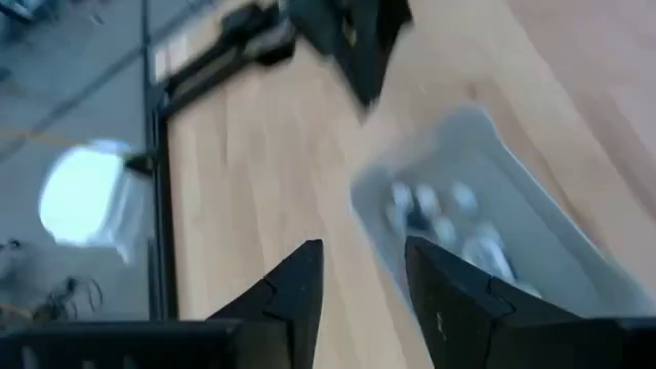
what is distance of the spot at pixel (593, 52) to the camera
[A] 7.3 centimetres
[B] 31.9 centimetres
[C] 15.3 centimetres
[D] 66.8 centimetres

B

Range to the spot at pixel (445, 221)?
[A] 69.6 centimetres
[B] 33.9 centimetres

B

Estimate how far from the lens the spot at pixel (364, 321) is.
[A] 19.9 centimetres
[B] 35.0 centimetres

B

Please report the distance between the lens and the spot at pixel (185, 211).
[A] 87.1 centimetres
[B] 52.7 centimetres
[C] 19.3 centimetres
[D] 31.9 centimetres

B

